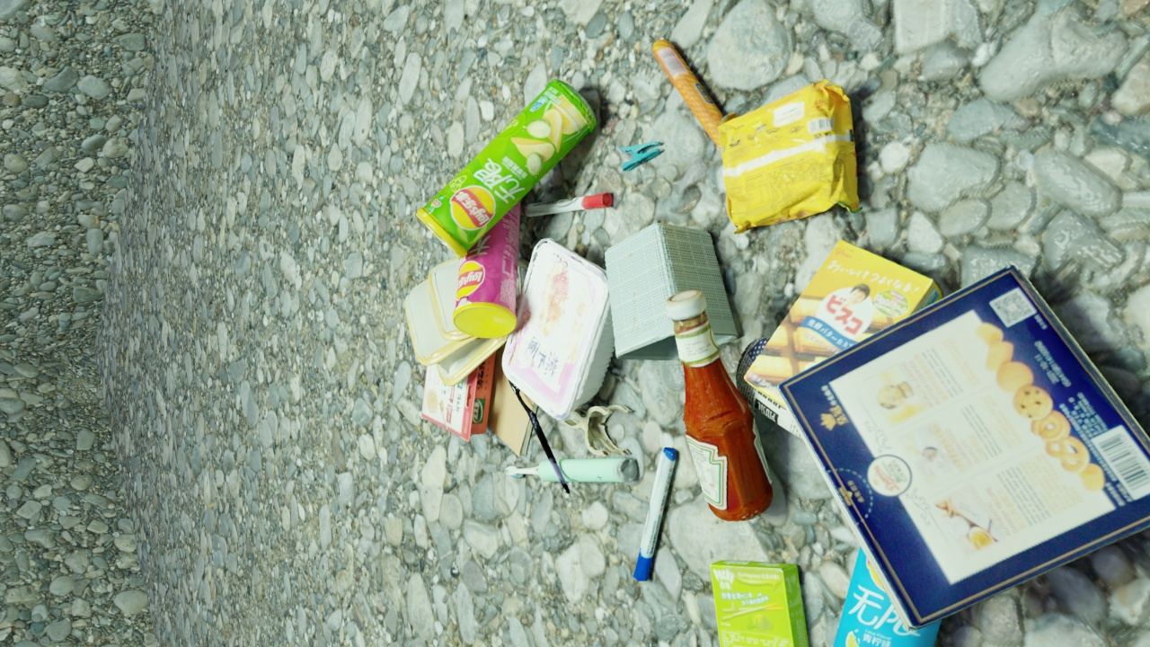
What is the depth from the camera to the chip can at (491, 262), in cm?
96.5
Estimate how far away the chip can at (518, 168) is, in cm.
90.4
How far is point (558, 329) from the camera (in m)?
0.88
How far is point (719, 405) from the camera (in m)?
0.68
